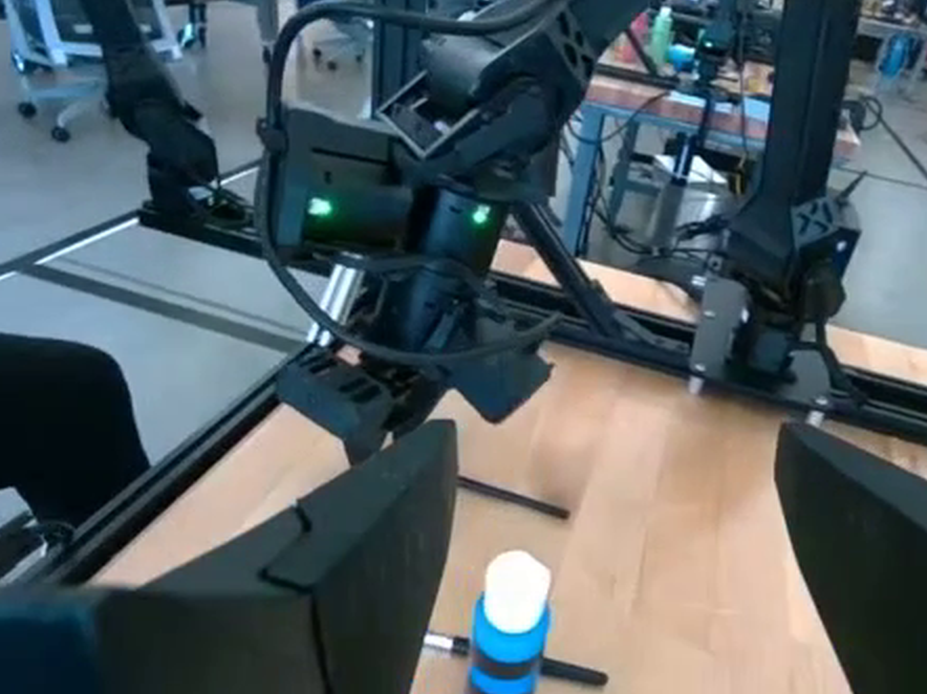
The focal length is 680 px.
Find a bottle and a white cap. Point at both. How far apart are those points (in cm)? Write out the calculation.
Bottle: pixel (510, 625), depth ≈ 28.5 cm
White cap: pixel (514, 573), depth ≈ 28.6 cm
Difference in the image plane ≈ 2.2 cm
Depth difference = 28.6 − 28.5 = 0.1 cm
Distance = √(difference in the image plane² + depth difference²) = √(2.2² + 0.1²) = 2.2 cm
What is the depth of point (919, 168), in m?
5.02
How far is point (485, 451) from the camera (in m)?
0.50
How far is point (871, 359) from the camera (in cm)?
70.2
